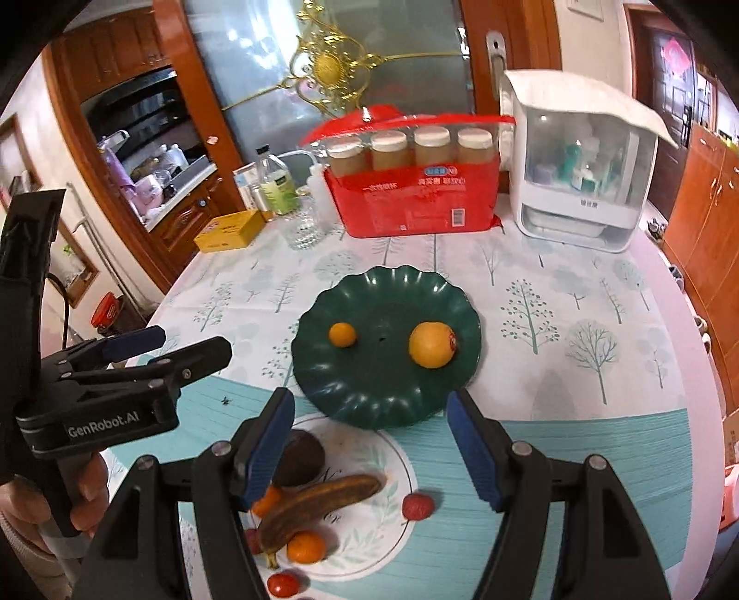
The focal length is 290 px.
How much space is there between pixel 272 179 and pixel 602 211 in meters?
0.66

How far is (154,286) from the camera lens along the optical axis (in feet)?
3.90

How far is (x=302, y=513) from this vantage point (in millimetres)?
214

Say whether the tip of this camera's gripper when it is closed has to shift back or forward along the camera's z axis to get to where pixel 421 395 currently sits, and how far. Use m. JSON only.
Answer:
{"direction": "forward", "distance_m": 0.178}

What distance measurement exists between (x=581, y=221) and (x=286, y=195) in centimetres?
61.3

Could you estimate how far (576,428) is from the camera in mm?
241

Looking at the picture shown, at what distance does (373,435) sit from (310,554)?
0.15m

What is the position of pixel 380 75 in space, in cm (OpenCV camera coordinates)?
(2.0, -50.5, 42.6)

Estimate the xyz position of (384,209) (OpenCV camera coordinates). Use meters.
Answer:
(0.024, -0.184, 0.456)

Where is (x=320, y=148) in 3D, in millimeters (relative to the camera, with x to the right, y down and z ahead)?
(-79, -269, 386)

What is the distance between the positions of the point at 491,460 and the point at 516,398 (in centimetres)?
26.0

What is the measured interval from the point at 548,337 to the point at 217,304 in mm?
569

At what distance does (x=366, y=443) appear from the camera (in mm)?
293

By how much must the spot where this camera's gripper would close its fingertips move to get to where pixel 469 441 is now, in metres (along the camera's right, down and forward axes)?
(0.032, 0.005, -0.045)

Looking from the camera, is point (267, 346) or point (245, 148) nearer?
point (267, 346)

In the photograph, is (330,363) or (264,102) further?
(264,102)

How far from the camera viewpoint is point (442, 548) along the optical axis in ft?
0.67

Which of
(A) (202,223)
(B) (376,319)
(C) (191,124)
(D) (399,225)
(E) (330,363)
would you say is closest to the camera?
(E) (330,363)

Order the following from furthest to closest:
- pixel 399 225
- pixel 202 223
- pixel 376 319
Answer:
1. pixel 202 223
2. pixel 399 225
3. pixel 376 319

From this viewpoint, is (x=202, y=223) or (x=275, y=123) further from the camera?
(x=202, y=223)

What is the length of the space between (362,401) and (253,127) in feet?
2.28

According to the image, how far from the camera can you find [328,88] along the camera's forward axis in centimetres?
45.9

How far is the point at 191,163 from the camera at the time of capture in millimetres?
1318

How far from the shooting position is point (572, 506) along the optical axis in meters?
0.05

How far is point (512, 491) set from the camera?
0.187ft

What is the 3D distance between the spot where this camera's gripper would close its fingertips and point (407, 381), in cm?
20.3

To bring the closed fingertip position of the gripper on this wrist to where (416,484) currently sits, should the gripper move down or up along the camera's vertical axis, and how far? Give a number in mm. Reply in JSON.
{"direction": "down", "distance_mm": 136}
